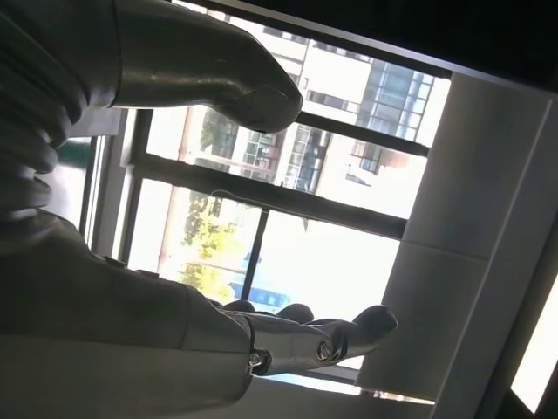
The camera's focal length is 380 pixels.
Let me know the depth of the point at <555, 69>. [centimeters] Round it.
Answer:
36 cm
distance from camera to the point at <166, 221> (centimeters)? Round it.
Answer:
199 cm
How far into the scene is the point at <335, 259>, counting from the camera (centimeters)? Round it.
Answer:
194 cm
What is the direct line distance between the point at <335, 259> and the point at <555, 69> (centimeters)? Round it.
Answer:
163 cm
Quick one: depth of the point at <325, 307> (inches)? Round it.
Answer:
80 in
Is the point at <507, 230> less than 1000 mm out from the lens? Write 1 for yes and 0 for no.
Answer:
0
